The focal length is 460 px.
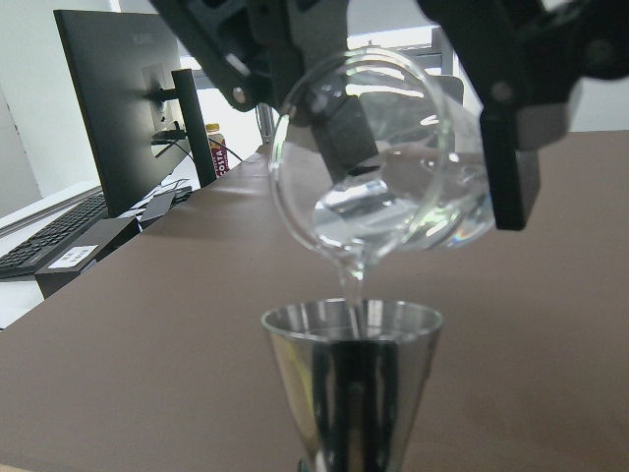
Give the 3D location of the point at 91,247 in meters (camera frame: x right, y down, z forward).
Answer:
(-0.403, 0.015, 0.824)

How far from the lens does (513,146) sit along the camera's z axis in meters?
0.107

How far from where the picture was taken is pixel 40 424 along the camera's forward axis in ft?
1.291

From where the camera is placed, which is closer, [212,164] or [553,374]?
[553,374]

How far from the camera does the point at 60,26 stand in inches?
25.21

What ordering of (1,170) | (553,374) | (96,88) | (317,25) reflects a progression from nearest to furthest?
(317,25) → (553,374) → (96,88) → (1,170)

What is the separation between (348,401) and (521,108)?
0.077 m

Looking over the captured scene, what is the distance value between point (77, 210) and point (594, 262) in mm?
1118

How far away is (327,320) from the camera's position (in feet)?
0.478

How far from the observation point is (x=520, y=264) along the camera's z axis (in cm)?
54.6

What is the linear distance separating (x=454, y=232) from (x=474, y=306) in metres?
0.340

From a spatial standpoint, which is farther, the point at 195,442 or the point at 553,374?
the point at 553,374

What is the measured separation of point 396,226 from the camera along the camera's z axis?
0.478ft

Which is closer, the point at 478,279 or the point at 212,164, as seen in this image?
the point at 478,279

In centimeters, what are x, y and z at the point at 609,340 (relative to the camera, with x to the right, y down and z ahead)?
(26.5, 9.2, 41.0)

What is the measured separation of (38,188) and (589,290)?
7.037ft

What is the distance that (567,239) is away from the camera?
58.8 cm

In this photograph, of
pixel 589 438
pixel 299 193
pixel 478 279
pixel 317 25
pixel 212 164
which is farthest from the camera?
pixel 212 164

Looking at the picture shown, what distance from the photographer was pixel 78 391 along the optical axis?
426 mm

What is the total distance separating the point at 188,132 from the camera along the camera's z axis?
3.111 ft

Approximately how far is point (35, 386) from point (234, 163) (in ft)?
2.932

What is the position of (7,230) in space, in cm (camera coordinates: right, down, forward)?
(-77.6, -2.1, 114.9)

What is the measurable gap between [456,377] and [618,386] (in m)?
0.124
